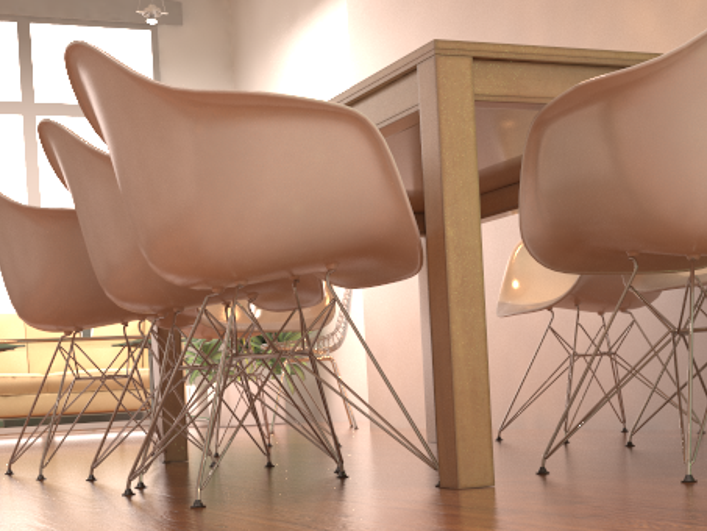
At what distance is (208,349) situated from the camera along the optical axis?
32.7 feet

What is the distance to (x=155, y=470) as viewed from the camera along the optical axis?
149 inches

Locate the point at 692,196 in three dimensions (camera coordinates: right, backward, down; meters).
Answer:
(0.60, -2.46, -0.12)

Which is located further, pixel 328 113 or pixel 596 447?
pixel 596 447

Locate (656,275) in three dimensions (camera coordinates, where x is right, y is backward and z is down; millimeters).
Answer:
(820, -3729, 29)

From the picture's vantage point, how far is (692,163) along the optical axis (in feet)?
8.03

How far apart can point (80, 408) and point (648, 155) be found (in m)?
6.62

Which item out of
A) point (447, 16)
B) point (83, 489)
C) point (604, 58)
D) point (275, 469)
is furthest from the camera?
point (447, 16)

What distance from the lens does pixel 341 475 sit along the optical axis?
119 inches

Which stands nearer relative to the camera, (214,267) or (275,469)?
(214,267)

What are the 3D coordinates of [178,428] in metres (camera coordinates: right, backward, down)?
(-0.55, -4.31, 0.51)

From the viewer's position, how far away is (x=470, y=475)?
8.10 ft

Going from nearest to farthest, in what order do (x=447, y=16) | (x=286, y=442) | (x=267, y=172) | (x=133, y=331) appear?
(x=267, y=172), (x=286, y=442), (x=447, y=16), (x=133, y=331)

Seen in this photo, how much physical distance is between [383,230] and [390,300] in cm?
425

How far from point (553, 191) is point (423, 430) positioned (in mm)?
3621

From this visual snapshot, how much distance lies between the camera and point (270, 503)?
7.81 feet

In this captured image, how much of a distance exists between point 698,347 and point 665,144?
2255mm

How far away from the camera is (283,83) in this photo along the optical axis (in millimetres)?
10210

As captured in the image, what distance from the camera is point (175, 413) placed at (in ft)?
14.2

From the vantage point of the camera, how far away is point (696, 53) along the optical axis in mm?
2416

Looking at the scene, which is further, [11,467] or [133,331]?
[133,331]

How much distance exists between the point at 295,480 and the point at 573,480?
720mm

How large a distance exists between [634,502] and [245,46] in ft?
30.4
